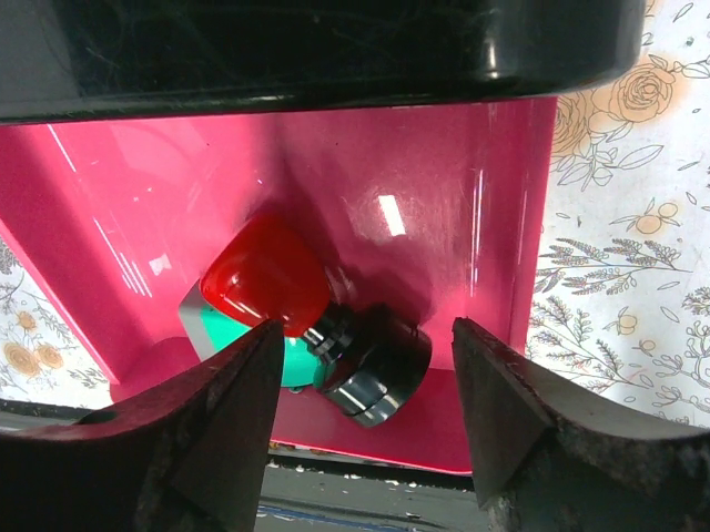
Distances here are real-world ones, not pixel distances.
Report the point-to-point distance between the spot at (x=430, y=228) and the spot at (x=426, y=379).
67 mm.
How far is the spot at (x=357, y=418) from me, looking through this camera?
164 mm.
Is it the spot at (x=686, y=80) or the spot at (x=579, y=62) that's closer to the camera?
The spot at (x=579, y=62).
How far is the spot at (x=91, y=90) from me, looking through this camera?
91 mm.
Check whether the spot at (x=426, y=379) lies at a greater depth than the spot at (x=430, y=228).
Yep.
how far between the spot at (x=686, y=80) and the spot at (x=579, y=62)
189 mm.
